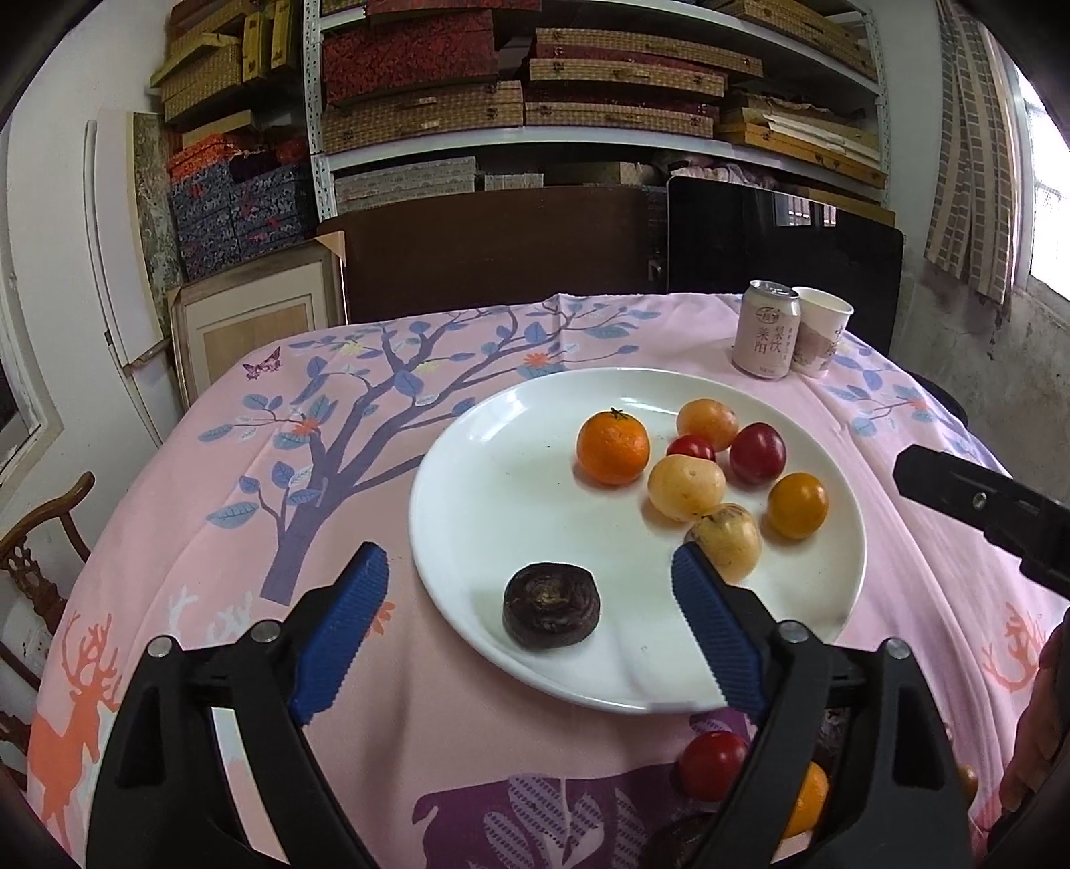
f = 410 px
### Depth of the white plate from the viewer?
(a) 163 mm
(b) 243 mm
(b)

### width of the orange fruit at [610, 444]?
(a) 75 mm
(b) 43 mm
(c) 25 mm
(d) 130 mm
(b)

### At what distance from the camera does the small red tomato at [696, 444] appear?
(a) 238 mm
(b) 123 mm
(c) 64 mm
(a)

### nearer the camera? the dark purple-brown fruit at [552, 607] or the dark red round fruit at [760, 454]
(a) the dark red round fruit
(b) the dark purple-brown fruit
(b)

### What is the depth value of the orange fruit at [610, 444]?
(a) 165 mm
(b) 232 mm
(b)

